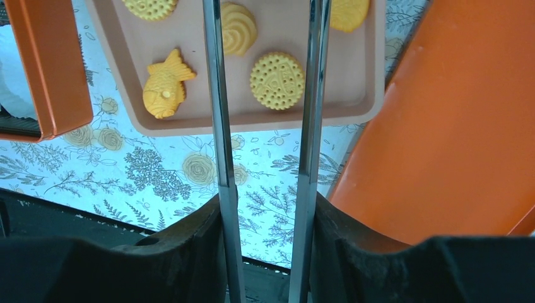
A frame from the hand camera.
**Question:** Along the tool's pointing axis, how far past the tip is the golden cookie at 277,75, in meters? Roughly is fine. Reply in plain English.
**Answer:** For the fingertips to be even with the golden cookie at 277,75, the arm must advance 0.12 m.

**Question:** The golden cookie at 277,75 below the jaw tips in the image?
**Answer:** No.

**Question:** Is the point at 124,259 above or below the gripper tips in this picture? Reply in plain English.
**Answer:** The point at 124,259 appears below the gripper tips in the picture.

